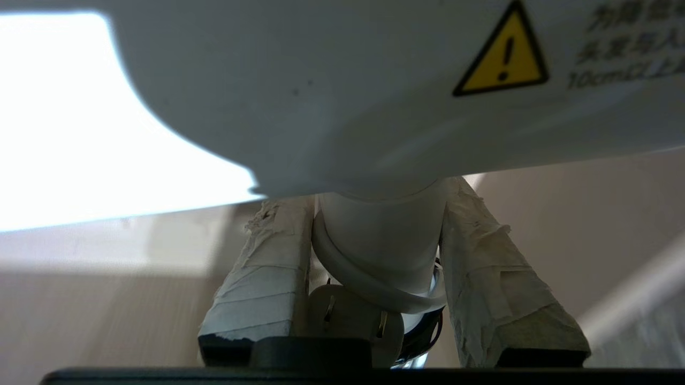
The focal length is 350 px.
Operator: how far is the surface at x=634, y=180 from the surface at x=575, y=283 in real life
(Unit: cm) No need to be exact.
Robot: Approximately 10 centimetres.
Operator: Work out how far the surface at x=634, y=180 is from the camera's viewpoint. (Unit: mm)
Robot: About 256 millimetres.
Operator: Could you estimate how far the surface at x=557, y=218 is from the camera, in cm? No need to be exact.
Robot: The camera is 32 centimetres from the surface at x=557, y=218.
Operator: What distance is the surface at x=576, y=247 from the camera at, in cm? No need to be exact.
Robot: Close to 30 centimetres.
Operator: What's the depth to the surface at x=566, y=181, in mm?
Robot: Estimated at 310 millimetres.
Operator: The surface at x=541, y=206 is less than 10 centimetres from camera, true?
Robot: No
